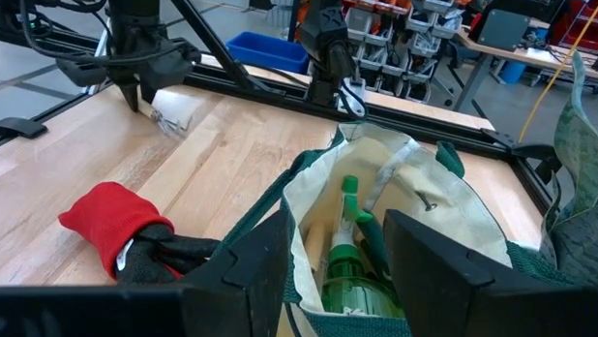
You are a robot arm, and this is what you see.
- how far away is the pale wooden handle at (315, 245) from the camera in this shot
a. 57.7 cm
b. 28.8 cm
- b
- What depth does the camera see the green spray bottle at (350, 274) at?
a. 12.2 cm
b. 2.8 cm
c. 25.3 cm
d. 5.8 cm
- c
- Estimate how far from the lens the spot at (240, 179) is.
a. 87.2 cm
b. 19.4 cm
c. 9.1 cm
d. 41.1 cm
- d
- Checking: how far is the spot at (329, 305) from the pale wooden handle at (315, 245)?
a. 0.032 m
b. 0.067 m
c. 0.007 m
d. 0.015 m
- b
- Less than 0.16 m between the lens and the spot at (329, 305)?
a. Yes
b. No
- b
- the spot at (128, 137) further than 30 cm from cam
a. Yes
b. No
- a
